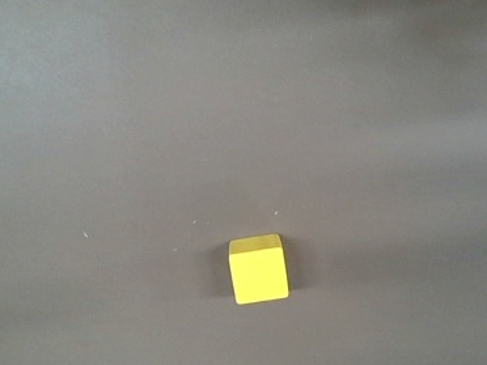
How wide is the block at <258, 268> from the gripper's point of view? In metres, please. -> About 0.049 metres, judging by the image.
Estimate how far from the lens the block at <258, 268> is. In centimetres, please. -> That's 45.8 centimetres.
